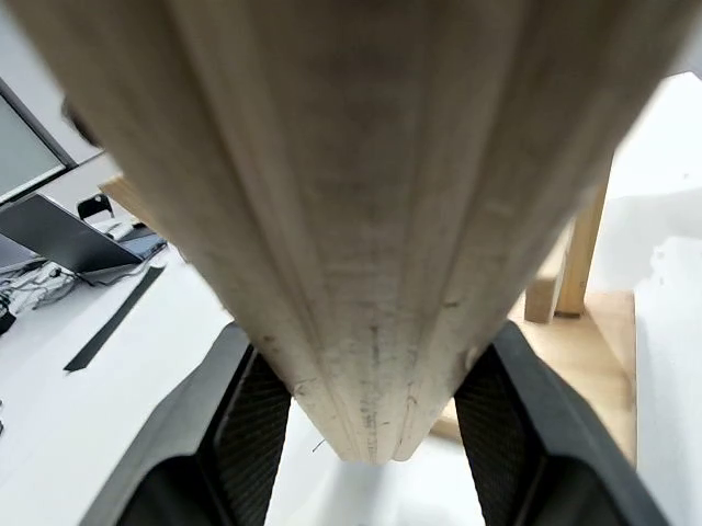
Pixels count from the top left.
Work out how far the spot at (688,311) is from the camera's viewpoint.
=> around 24.5 centimetres
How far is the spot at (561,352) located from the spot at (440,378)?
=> around 20.7 centimetres
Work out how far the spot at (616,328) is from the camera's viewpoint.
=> around 24.1 centimetres
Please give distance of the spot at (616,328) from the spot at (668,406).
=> around 5.7 centimetres
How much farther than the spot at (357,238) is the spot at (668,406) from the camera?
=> around 16.0 centimetres
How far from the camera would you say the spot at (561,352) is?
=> around 23.7 centimetres
